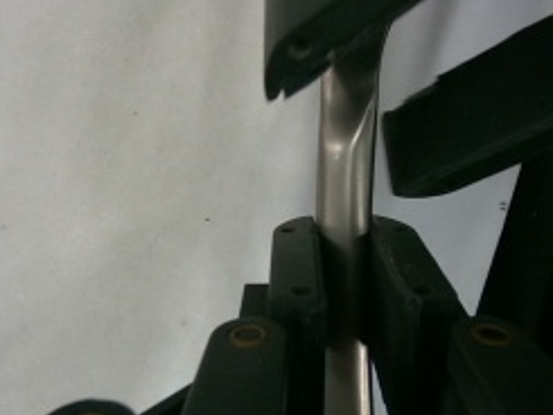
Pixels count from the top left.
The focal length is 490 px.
From the lens, the slim metal handle located at x=344, y=145 is about 9.4 cm away.
The z-distance from the camera to pixel x=344, y=278 is 8.7 cm.
The camera depth at pixel x=107, y=375 is 14.2 cm.
Seen from the camera, pixel x=443, y=316 lies at a depth of 6.6 cm.
